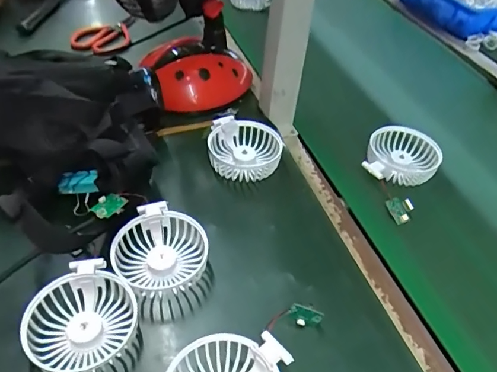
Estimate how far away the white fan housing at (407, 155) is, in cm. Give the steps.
Endpoints: (362, 162), (442, 161)
Real span: about 10.1 cm
Span in pixels = sqrt((442 - 362)^2 + (162 - 161)^2) = 80 px
Focal length: about 430 px
Distance = focal length * real span / span in pixels = 430 * 10.1 / 80 = 54.3 cm
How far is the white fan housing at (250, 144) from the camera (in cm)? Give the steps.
Endpoints: (207, 146), (283, 146)
Real span: about 9.5 cm
Span in pixels = 283 - 207 = 76 px
Distance = focal length * real span / span in pixels = 430 * 9.5 / 76 = 53.8 cm
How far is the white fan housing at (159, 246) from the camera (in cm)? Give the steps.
Endpoints: (110, 247), (208, 246)
Real span: about 9.6 cm
Span in pixels = sqrt((208 - 110)^2 + (247 - 246)^2) = 98 px
Distance = focal length * real span / span in pixels = 430 * 9.6 / 98 = 42.1 cm
